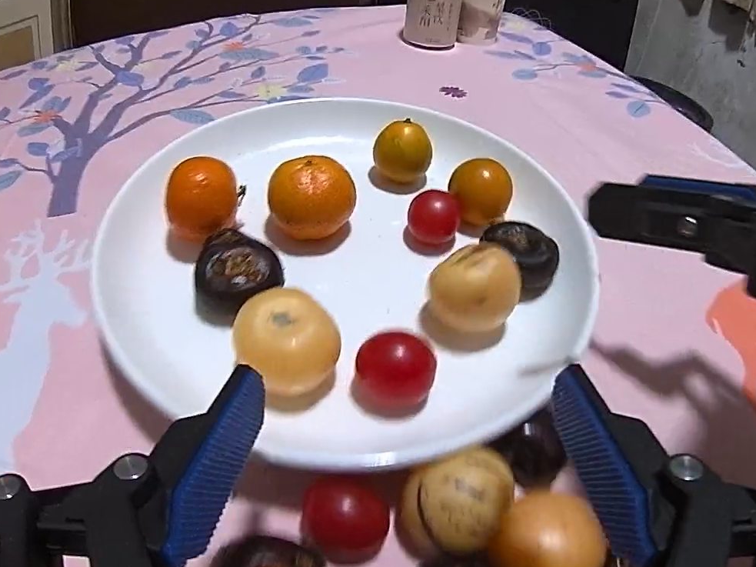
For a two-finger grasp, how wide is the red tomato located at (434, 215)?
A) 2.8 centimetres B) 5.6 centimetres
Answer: A
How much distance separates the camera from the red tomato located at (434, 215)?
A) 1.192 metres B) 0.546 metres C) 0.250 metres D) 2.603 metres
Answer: C
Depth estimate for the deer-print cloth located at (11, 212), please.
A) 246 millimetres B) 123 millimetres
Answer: A
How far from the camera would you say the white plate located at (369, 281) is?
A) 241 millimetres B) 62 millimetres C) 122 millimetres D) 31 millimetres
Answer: A
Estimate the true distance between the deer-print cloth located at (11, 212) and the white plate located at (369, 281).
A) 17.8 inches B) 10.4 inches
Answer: B
